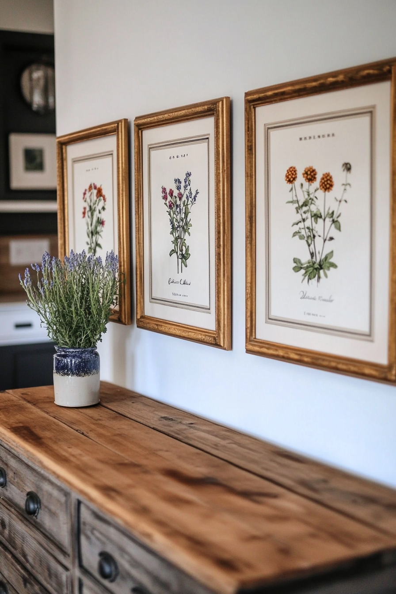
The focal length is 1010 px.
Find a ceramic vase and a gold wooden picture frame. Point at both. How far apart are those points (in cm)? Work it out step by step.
Ceramic vase: at (76, 376), depth ≈ 238.7 cm
Gold wooden picture frame: at (184, 223), depth ≈ 233.4 cm
Gap in the image plane ≈ 44.2 cm
Depth gap = 238.7 - 233.4 = 5.3 cm
Distance = √(gap in the image plane² + depth gap²) = √(44.2² + 5.3²) = 44.5 cm
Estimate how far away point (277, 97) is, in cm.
203.3
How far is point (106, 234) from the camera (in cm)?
268.9
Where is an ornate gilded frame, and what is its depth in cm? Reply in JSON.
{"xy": [219, 223], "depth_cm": 220.4}
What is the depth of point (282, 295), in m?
2.062
